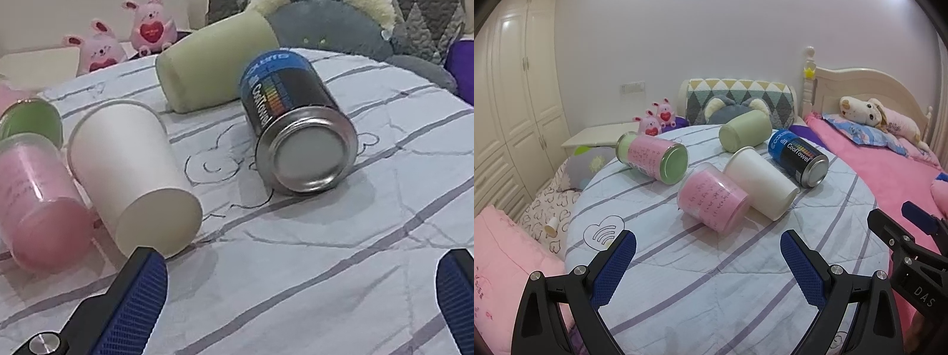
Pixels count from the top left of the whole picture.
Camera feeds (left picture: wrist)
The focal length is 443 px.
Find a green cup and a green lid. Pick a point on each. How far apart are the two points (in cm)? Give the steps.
Green cup: pixel (214, 66), depth ≈ 38.4 cm
Green lid: pixel (11, 109), depth ≈ 29.1 cm
Difference across the image ≈ 15.5 cm
Depth difference = 38.4 - 29.1 = 9.3 cm
Total distance = √(difference across the image² + depth difference²) = √(15.5² + 9.3²) = 18.1 cm
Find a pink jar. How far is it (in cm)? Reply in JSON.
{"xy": [32, 198], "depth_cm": 20.8}
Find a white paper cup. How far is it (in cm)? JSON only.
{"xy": [132, 170], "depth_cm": 22.4}
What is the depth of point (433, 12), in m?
1.00
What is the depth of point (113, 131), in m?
0.25
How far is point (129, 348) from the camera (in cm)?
8.5
